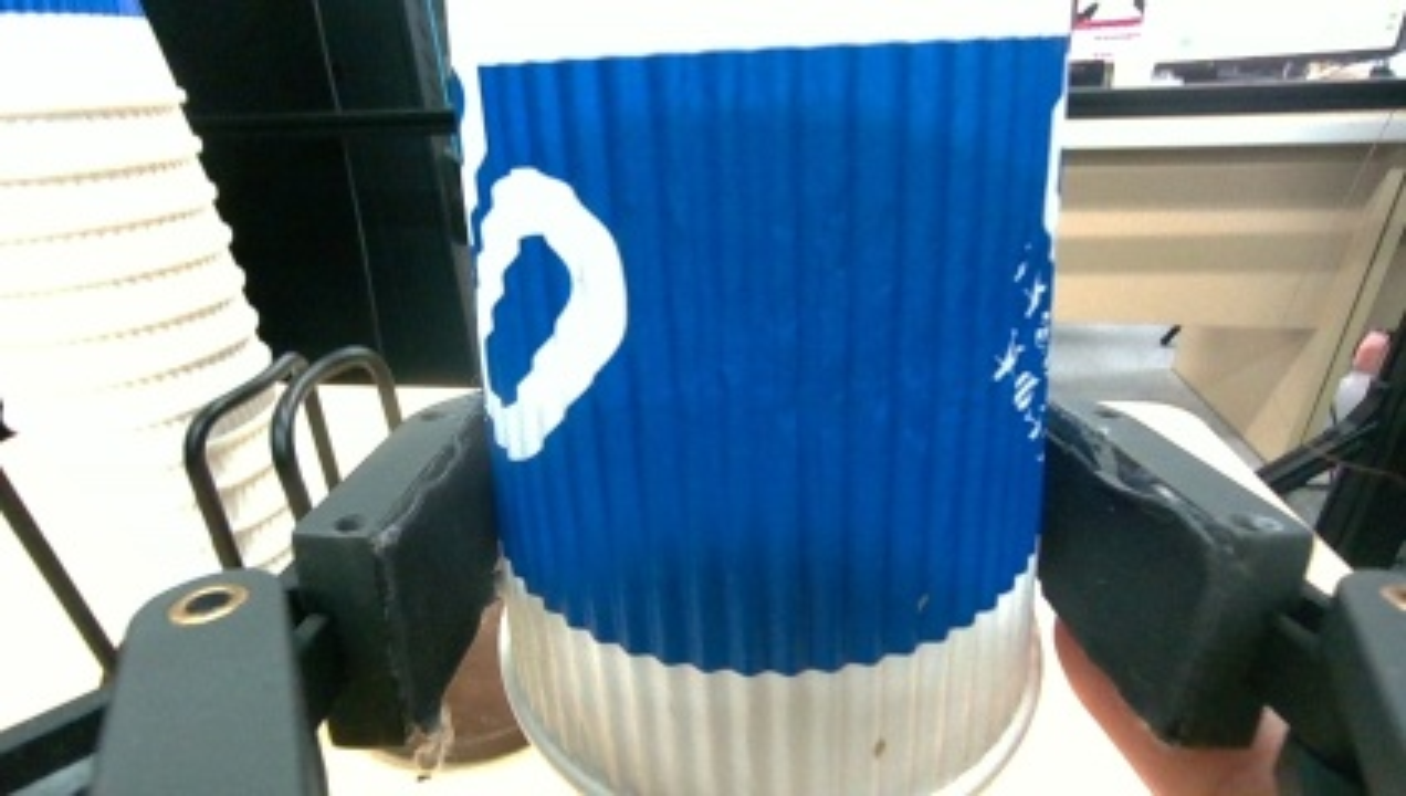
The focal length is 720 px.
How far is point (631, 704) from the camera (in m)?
0.072
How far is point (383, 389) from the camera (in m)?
0.281
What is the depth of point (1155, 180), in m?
1.356
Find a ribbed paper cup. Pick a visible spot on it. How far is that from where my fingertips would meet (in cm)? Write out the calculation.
Where the fingertips would meet: at (757, 439), depth ~ 11.2 cm
Ribbed paper cup: at (770, 412), depth ~ 6.1 cm
Ahead = object depth - fingertip depth = 6.1 - 11.2 = -5.1 cm
Right of the fingertips ~ -0.3 cm
Down from the fingertips ~ -0.5 cm
Total distance = sqrt(ahead**2 + right**2 + down**2) = sqrt((-5.1)**2 + (-0.3)**2 + (-0.5)**2) = 5.1 cm
